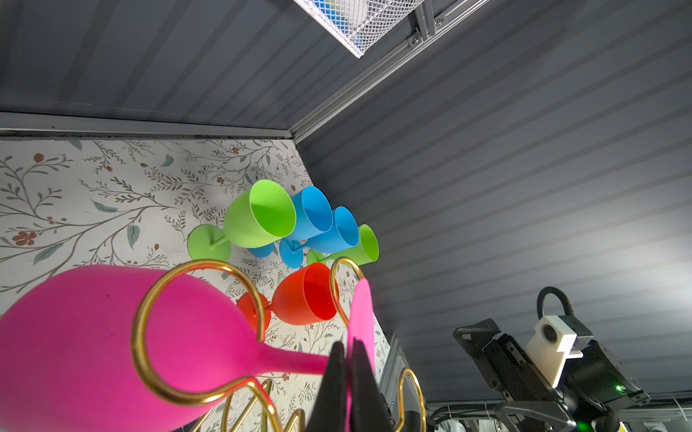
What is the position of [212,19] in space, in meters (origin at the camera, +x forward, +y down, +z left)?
(0.311, -0.237, 0.172)

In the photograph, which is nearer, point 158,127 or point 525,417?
point 525,417

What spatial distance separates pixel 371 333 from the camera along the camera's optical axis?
11.4cm

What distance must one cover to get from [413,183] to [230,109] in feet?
1.635

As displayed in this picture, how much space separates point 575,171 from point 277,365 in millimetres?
733

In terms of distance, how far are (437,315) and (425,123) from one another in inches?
21.74

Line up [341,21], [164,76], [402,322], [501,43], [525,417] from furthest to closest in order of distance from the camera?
[402,322], [501,43], [164,76], [525,417], [341,21]

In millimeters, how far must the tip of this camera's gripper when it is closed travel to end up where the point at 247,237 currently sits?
274

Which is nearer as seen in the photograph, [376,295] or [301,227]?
[301,227]

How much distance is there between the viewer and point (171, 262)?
0.362m

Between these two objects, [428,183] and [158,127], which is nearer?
[158,127]

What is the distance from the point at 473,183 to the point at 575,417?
1.517 feet

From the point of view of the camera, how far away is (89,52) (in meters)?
0.277

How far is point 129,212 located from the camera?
0.340m

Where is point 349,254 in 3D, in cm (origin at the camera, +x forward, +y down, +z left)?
(54.5, 8.0, -0.6)

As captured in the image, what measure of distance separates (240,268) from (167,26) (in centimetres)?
34.6

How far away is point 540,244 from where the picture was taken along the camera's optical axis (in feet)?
2.029

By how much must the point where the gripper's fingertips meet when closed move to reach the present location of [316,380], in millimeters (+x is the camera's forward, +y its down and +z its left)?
(416, 272, 61)

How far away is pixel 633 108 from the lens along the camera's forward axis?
0.498 m

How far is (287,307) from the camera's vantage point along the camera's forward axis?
351mm

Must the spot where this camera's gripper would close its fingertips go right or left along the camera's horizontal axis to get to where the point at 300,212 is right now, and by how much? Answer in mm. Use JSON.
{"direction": "left", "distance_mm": 75}

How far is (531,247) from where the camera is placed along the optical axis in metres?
0.627

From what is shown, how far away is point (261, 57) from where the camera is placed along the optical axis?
0.419 m

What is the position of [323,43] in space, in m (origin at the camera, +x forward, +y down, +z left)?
(0.466, -0.311, 0.045)

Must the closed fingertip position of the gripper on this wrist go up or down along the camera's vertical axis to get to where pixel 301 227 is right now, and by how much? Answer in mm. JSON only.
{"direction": "up", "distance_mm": 33}

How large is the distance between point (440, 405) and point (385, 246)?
571 mm

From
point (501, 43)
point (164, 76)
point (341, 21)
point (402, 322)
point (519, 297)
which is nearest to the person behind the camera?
point (341, 21)
